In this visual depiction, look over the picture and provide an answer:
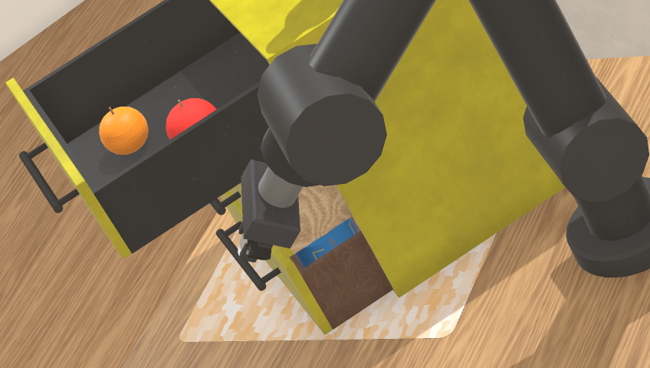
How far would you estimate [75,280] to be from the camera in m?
4.606

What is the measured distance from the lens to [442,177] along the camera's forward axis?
2.598 meters

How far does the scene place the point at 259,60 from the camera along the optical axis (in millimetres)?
2682

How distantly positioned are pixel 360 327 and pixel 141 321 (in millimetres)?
1810

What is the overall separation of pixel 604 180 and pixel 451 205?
0.252 m

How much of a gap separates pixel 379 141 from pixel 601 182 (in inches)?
13.03

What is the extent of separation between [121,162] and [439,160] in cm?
38.9

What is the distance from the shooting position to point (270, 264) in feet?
9.057

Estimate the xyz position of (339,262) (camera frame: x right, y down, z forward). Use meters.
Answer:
(0.018, 0.095, 2.608)

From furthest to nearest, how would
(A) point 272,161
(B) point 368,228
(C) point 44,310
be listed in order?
(C) point 44,310, (B) point 368,228, (A) point 272,161

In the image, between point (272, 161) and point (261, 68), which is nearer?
point (272, 161)

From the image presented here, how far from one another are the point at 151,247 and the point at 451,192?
2.039m

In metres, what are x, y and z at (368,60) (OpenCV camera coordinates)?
(0.045, -0.126, 2.219)

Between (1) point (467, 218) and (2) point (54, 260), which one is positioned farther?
(2) point (54, 260)

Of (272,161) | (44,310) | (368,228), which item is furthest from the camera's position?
(44,310)

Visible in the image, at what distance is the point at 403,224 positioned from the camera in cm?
260.5

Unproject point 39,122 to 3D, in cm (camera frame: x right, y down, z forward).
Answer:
(-33.8, -7.3, 255.8)

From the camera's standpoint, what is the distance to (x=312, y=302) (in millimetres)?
2614

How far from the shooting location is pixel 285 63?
2257 millimetres

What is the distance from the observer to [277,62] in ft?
7.439

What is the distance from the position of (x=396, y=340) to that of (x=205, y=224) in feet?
6.559

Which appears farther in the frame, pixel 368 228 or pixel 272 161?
pixel 368 228

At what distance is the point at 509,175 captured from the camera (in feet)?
8.648
